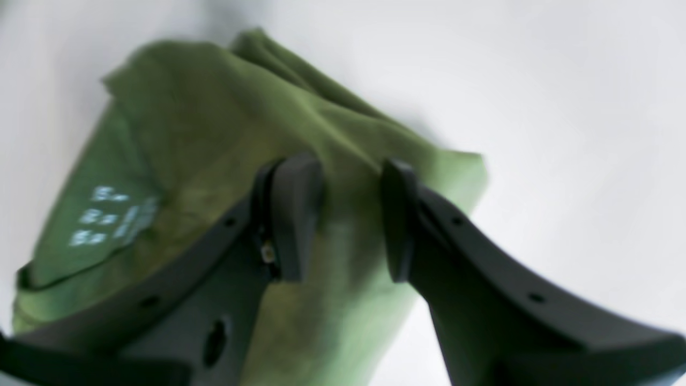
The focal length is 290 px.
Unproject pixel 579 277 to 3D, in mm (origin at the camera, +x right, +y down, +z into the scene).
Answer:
(158, 56, 195)

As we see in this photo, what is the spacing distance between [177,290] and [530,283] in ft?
0.23

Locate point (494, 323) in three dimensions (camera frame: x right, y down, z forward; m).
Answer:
(0.030, 0.026, 0.059)

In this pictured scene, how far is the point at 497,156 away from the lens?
0.645ft

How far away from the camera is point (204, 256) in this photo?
6.9cm

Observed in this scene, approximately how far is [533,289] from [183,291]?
2.72 inches

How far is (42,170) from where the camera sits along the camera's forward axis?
0.21m

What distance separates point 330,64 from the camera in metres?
0.20

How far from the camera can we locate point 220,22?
0.21 meters

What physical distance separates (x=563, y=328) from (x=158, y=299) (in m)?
0.07

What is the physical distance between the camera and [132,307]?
54 millimetres

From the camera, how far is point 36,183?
21.4 centimetres

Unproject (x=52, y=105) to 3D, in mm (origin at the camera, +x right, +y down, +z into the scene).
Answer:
(-218, -65, 216)

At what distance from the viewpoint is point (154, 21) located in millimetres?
219

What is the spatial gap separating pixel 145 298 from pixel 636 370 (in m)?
0.08

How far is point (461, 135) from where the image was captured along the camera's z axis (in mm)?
198
